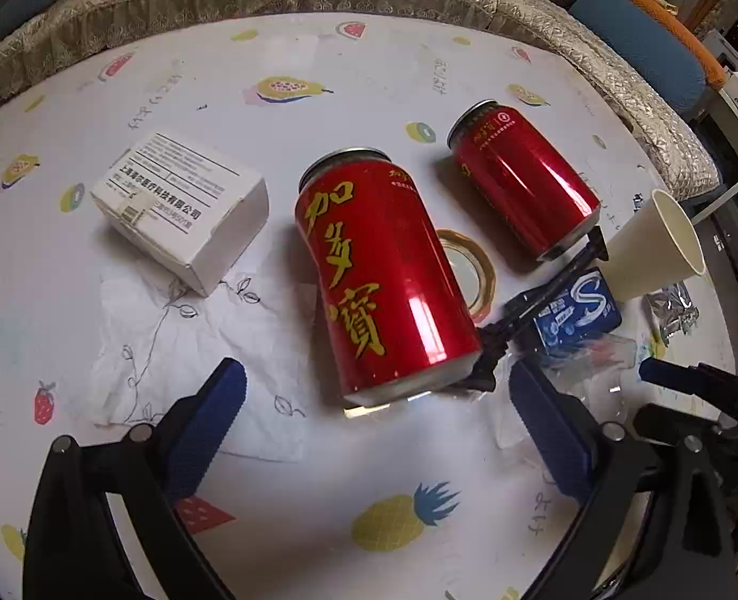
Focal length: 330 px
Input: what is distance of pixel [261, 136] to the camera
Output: 8 in.
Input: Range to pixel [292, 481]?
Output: 6 in.
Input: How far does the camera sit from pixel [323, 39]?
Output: 11 in.
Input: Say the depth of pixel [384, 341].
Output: 5 in.
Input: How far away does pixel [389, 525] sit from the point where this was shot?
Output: 6 in.
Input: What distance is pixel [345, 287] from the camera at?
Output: 5 in.
